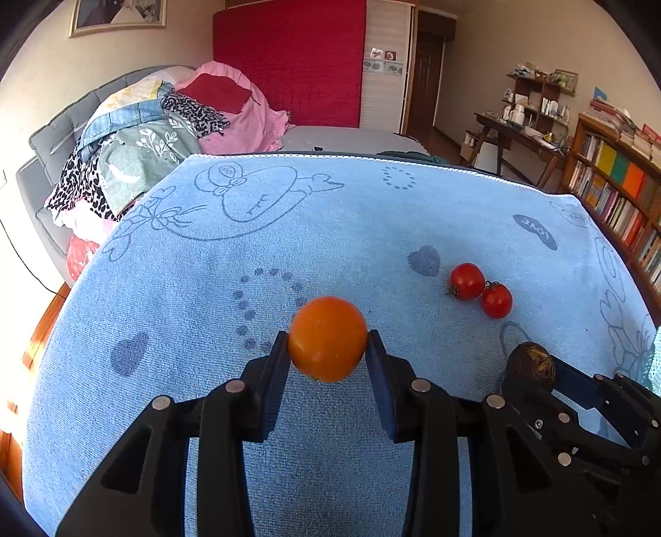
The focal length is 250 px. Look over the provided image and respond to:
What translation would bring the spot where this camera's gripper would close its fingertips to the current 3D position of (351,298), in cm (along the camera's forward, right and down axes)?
(4.2, 1.6, -1.8)

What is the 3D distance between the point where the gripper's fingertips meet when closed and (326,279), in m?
0.060

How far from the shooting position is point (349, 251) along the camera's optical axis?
205 mm

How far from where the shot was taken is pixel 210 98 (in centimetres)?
111.4

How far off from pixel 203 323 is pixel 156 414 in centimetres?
9.9

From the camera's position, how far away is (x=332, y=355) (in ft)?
0.340

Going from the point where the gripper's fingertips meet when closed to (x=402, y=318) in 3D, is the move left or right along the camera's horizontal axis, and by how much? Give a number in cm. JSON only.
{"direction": "right", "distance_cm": 5.0}

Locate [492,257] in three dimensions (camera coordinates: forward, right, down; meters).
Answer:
(0.214, 0.163, -0.015)

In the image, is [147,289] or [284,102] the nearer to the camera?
[147,289]

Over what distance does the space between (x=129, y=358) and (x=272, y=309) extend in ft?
0.355

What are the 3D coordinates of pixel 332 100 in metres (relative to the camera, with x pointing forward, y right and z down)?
(2.365, 0.048, -1.925)

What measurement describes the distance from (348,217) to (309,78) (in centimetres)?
287.4

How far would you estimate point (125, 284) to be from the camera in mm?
164

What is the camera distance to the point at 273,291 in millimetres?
174

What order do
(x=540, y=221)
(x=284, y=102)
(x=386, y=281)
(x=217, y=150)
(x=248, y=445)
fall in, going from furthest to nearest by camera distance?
(x=284, y=102) > (x=217, y=150) > (x=540, y=221) > (x=386, y=281) > (x=248, y=445)

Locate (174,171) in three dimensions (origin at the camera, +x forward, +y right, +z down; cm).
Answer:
(31.4, -23.4, -15.5)

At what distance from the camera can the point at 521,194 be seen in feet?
1.115

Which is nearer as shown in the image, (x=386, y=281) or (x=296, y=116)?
(x=386, y=281)

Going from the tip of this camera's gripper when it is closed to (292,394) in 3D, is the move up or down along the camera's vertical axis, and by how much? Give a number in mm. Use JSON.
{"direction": "down", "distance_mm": 31}

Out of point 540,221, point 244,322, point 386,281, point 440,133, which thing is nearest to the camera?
point 244,322

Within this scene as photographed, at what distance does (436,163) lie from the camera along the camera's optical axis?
392 mm

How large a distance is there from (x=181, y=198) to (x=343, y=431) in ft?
0.936

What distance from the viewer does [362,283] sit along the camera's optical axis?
0.599 feet

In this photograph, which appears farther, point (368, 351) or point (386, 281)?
point (386, 281)

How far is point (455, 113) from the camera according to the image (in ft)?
10.843

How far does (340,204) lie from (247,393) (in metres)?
0.212

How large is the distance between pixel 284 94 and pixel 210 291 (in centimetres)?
297.8
